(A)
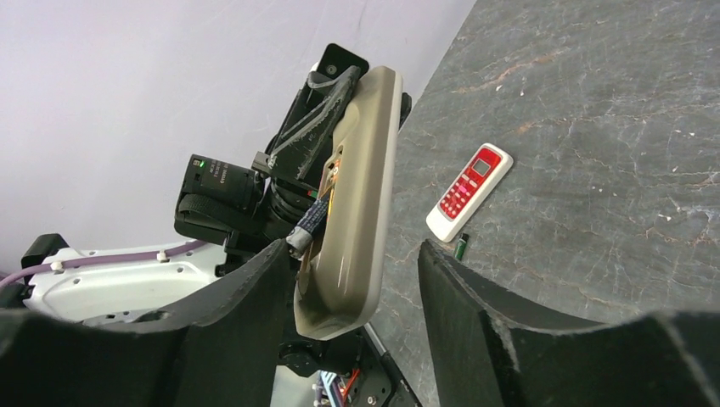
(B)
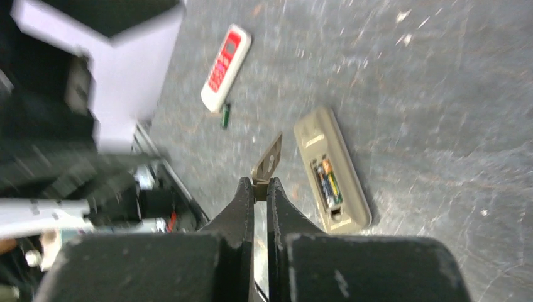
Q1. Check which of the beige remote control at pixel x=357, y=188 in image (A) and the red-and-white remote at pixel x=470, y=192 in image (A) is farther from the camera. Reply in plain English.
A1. That would be the red-and-white remote.

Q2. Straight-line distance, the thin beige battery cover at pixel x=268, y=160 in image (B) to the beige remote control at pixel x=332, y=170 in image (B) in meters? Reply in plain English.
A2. About 0.128 m.

